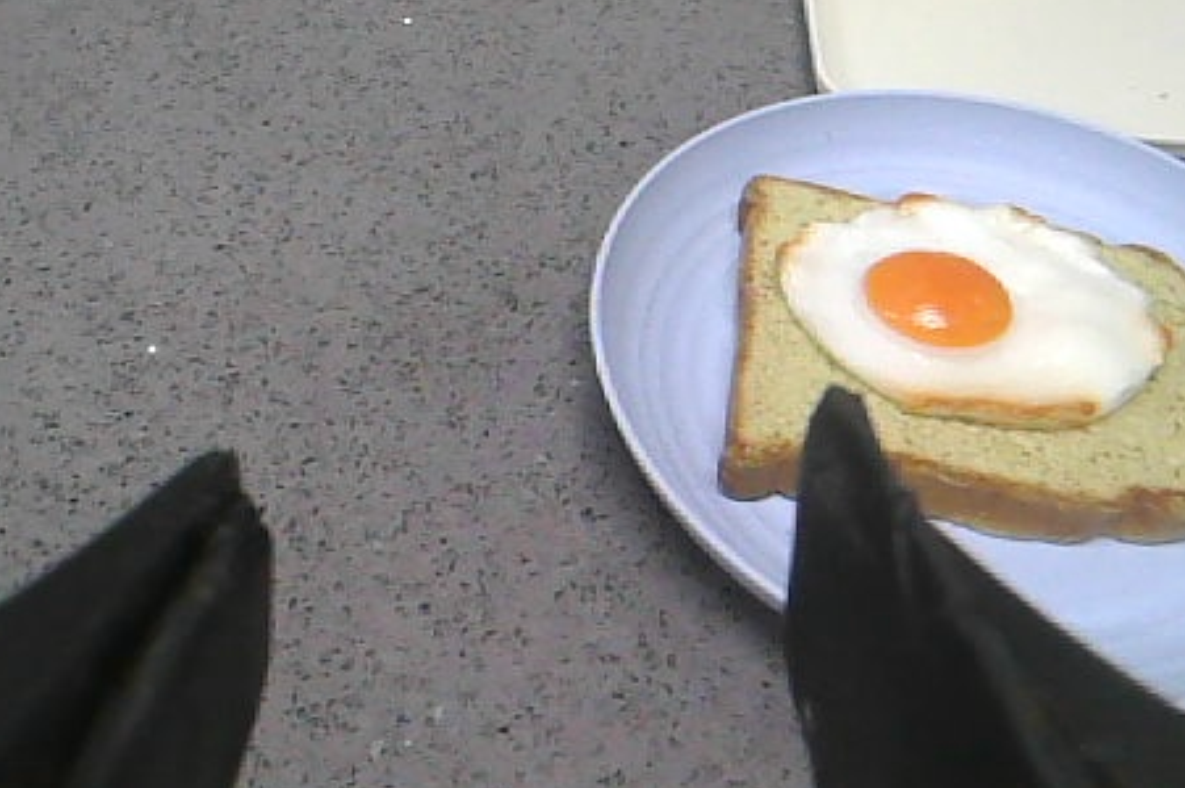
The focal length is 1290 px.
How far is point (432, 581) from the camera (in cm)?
32.7
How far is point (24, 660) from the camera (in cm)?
7.8
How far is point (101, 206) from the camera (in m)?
0.425
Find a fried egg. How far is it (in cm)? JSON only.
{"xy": [989, 313], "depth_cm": 35.5}
